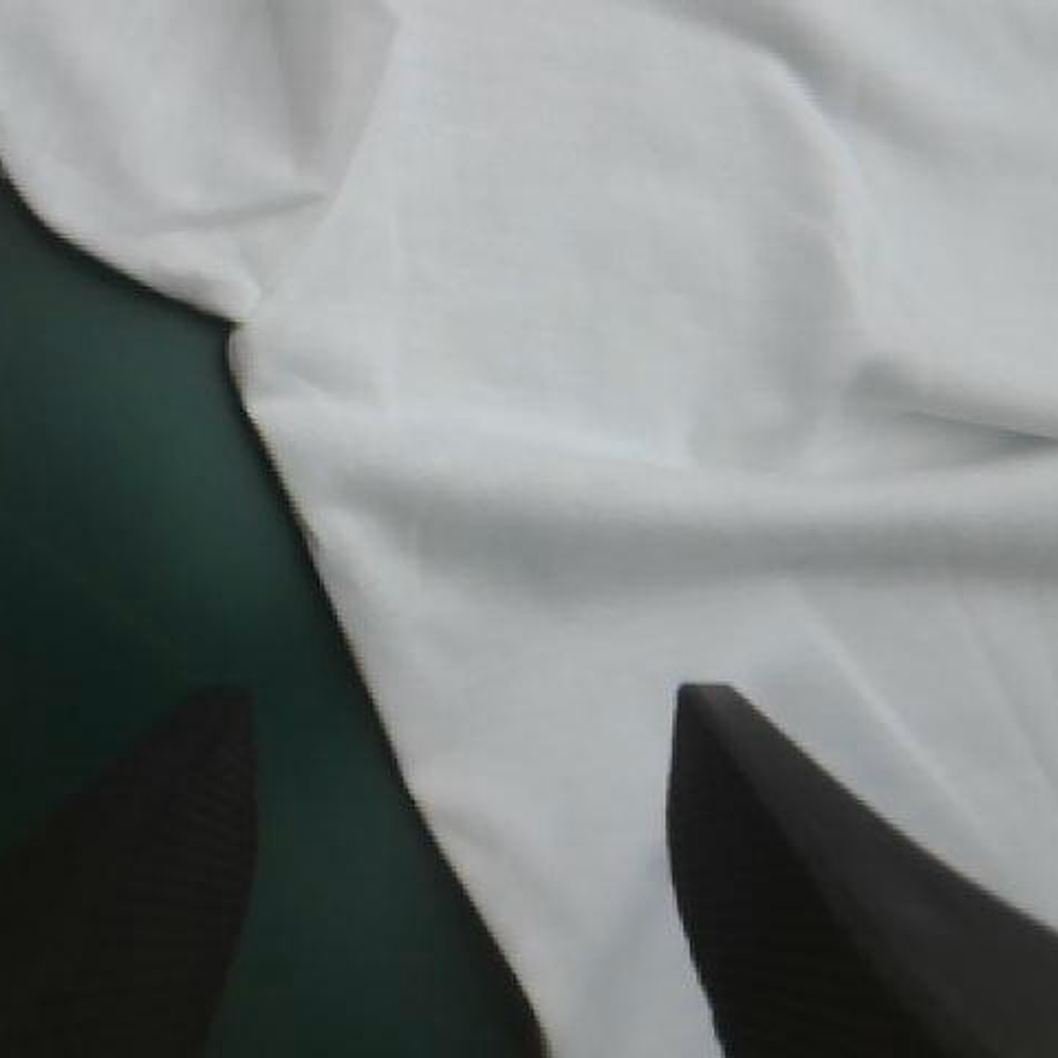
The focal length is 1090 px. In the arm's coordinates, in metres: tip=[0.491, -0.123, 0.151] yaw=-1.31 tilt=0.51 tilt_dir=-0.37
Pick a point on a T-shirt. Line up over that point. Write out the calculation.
T-shirt: at (702, 340)
Where the gripper would land: (341, 676)
Offset right in the image: about 0.071 m
Offset up in the image: about 0.060 m
Image right, in the arm's axes = (cos(yaw), sin(yaw)) = (cos(-1.31), sin(-1.31)) = (0.258, -0.966)
Image up, in the arm's axes = (-sin(yaw), cos(yaw)) = (0.966, 0.258)
Move = offset right * image right + offset up * image up = 0.071 * (0.258, -0.966) + 0.060 * (0.966, 0.258) = (0.076, -0.053) m
Target = tip + move = (0.491, -0.123) + (0.076, -0.053) = (0.567, -0.176) m
Distance to move = sqrt(0.076^2 + (-0.053)^2) = 0.093 m
Lined up to begin with (within 0.02 m)? 0.093 >= 0.02, so no
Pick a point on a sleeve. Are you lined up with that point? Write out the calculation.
Sleeve: at (177, 133)
Where the gripper would land: (341, 676)
Offset right in the image: about -0.027 m
Offset up in the image: about 0.090 m
Image right, in the arm's axes = (cos(yaw), sin(yaw)) = (cos(-1.31), sin(-1.31)) = (0.258, -0.966)
Image up, in the arm's axes = (-sin(yaw), cos(yaw)) = (0.966, 0.258)
Move = offset right * image right + offset up * image up = -0.027 * (0.258, -0.966) + 0.090 * (0.966, 0.258) = (0.080, 0.049) m
Target = tip + move = (0.491, -0.123) + (0.080, 0.049) = (0.571, -0.074) m
Distance to move = sqrt(0.080^2 + 0.049^2) = 0.094 m
Lined up (within 0.02 m)? 0.094 >= 0.02, so no
